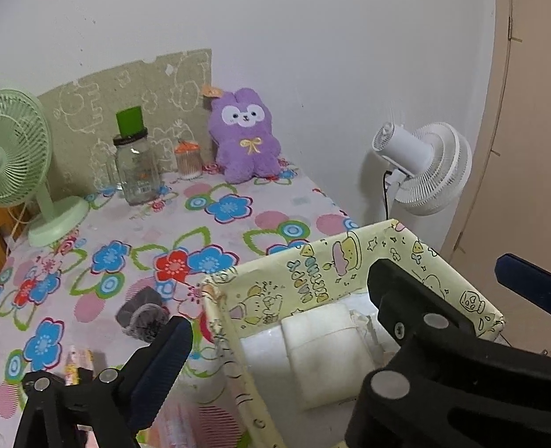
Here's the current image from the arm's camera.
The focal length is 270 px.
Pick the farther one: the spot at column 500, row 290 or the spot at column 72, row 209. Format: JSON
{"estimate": "spot at column 500, row 290"}
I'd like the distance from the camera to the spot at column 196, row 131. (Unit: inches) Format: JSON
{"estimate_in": 23.8}
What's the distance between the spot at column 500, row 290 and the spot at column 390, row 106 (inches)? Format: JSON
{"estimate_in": 37.5}
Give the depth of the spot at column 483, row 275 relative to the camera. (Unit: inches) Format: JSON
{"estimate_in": 38.5}
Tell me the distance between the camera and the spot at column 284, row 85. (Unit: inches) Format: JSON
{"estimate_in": 24.1}
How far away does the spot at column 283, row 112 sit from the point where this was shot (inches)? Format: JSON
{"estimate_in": 25.7}
